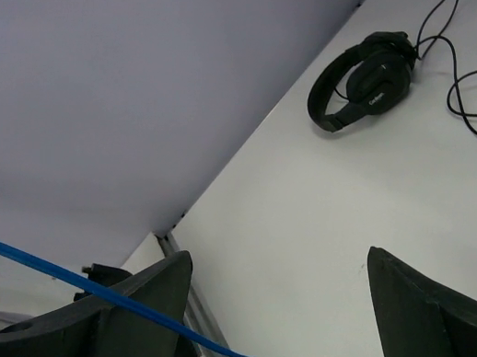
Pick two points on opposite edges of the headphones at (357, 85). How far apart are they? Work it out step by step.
Physical size ≈ 17.7 cm
Edge pixels: (310, 116), (414, 49)
Apparent size = √((414 - 310)² + (116 - 49)²) = 124 px
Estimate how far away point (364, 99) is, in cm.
49.0
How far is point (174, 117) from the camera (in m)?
0.719
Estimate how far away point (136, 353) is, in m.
0.096
